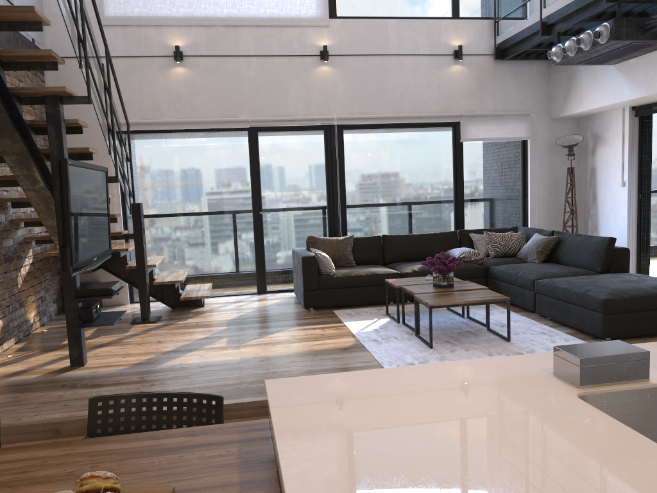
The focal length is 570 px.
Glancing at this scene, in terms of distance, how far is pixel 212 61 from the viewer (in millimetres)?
6684

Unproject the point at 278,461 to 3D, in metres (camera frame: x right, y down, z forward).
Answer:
(-0.10, 0.42, 1.16)

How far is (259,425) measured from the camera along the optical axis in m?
1.70

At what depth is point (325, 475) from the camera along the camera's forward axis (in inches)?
41.9

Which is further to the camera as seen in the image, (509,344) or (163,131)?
(163,131)

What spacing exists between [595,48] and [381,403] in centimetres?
520

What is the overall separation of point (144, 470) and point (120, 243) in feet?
18.3

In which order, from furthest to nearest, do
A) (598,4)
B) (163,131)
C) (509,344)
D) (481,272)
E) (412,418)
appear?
(163,131)
(481,272)
(598,4)
(509,344)
(412,418)

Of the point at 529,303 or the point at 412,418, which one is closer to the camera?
the point at 412,418

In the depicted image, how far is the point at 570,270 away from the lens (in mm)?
5500

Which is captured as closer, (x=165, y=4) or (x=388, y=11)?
(x=165, y=4)

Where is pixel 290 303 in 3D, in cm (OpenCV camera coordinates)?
(-43, 54, 642)

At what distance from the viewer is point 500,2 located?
23.2 feet

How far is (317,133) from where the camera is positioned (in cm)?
706

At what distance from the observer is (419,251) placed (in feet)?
22.2

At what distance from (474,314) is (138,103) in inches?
174

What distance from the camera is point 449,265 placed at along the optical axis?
487cm

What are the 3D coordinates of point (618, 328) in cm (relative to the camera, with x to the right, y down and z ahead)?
(220, 55, 431)

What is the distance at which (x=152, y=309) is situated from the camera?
6406 millimetres

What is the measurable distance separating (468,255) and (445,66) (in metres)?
2.51

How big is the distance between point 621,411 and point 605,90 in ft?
19.3

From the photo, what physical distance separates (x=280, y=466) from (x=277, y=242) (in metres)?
6.06

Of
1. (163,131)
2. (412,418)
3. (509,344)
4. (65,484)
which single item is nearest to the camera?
(412,418)
